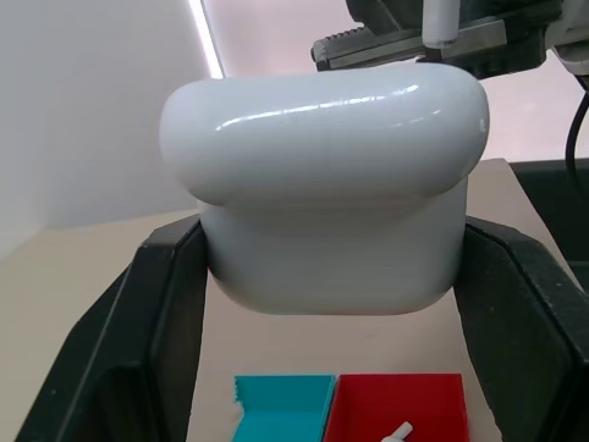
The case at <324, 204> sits 7.9 cm from the camera.
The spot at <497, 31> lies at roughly 15.0 cm from the camera.
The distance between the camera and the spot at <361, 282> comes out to 9.2 cm.
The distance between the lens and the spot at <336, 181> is 7.4 cm.
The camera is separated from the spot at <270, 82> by 7.7 cm.
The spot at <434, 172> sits 7.2 cm from the camera.
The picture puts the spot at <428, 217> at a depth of 8.5 cm.
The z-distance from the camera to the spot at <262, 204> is 8.0 cm.
